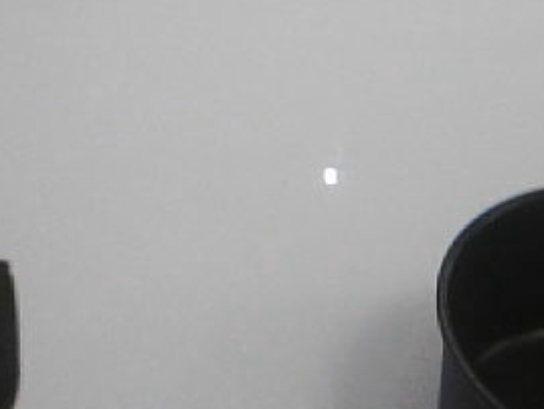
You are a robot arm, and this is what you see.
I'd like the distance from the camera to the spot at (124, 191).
That's 60.7cm.
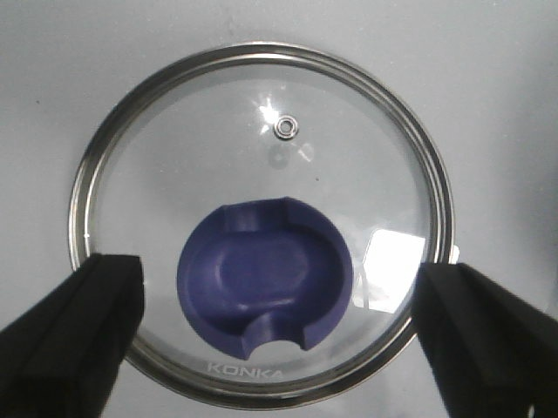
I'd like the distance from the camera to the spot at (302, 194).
That's 20.2cm.
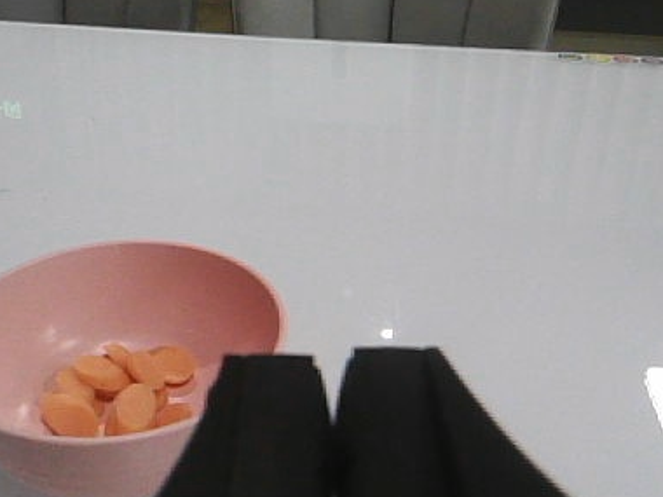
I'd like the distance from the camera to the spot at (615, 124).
That's 72.5cm.
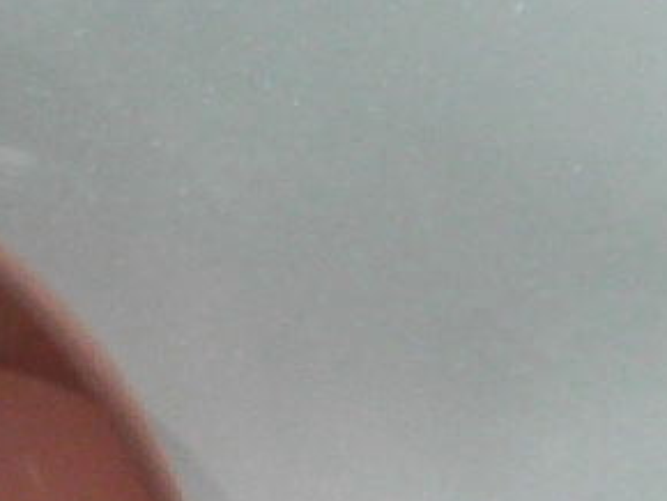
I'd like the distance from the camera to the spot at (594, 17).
That's 18.6cm.
